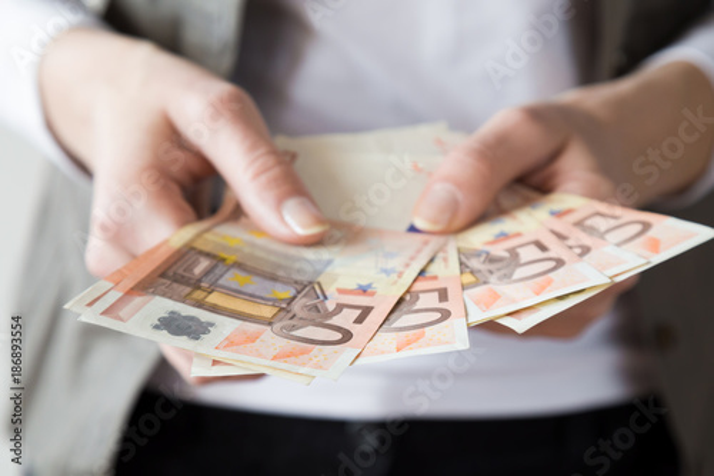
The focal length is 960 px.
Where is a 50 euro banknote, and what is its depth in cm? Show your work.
Position in the image: (262, 293)
Opposite edges: (67, 305), (416, 276)
Size in the image = √((416 - 67)² + (305 - 276)²) = 350 px
True size ≈ 12.2 cm
Distance = focal length × true size / size in the image = 960 × 12.2 / 350 = 33.5 cm
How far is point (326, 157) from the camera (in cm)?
41.8
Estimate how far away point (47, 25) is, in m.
0.418
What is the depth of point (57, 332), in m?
0.419
